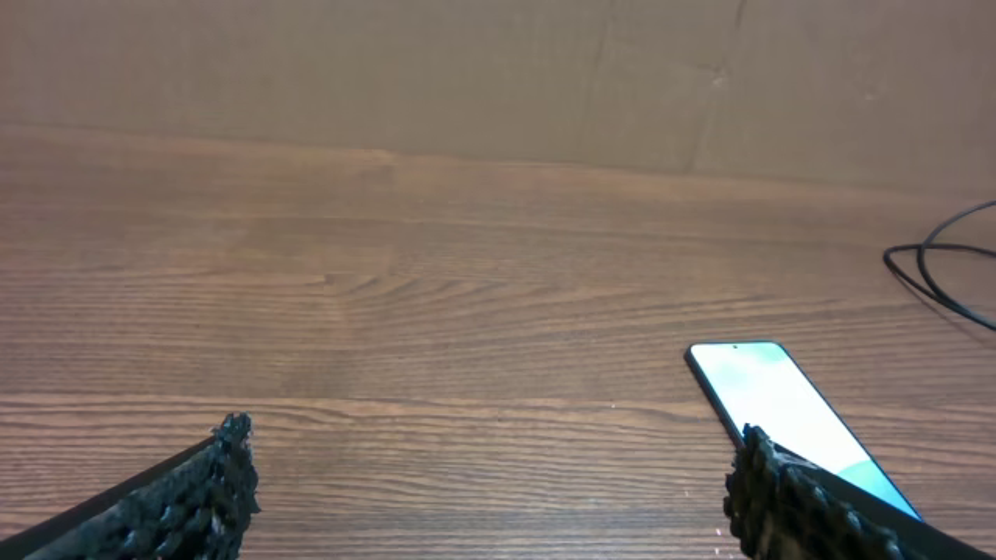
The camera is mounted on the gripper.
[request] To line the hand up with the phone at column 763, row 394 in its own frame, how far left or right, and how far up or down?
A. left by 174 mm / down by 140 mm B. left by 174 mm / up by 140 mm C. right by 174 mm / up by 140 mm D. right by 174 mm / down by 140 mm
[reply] D
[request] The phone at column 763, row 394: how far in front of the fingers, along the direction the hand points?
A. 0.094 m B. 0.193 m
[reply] B
